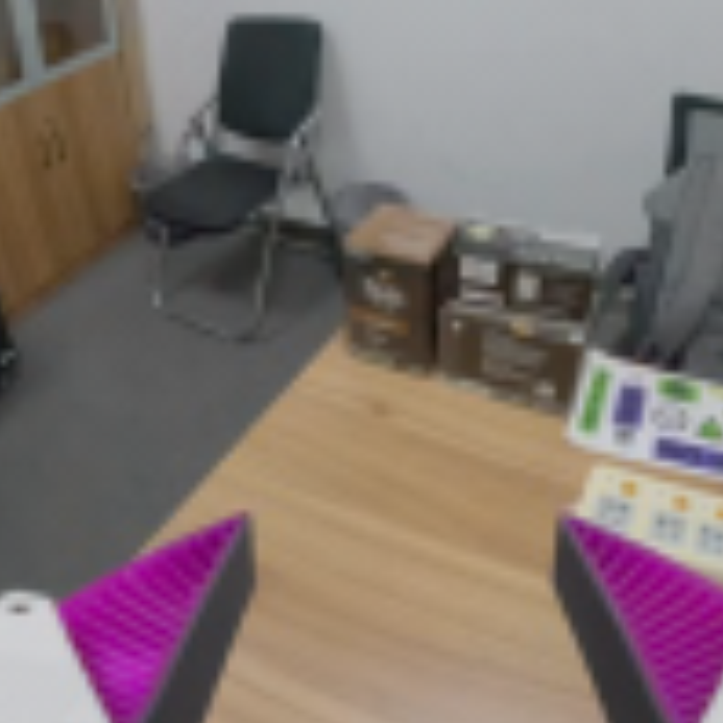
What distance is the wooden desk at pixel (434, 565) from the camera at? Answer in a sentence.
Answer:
It's about 0.51 m away.
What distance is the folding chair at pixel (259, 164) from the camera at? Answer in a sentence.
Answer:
It's about 1.86 m away.
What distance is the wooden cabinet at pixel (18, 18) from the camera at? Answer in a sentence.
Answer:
It's about 1.48 m away.
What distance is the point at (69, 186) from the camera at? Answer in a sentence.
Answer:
It's about 1.97 m away.
